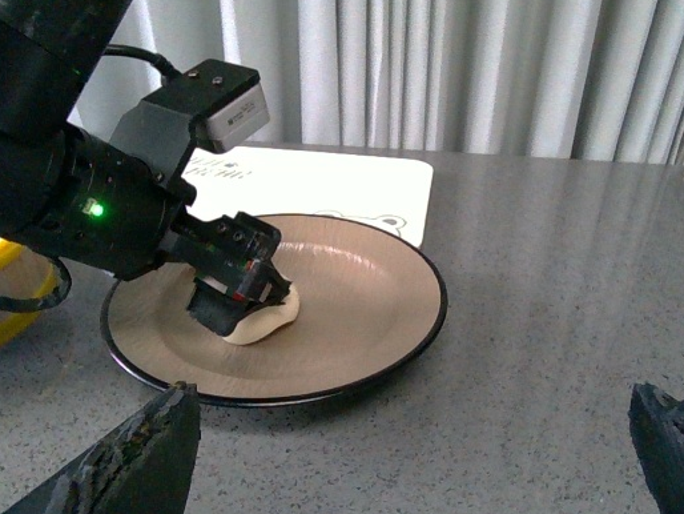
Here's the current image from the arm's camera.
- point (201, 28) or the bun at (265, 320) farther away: point (201, 28)
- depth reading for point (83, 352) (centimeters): 36.8
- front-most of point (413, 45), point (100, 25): point (100, 25)
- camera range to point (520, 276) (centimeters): 45.7
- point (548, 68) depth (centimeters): 71.6
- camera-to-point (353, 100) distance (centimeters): 74.7
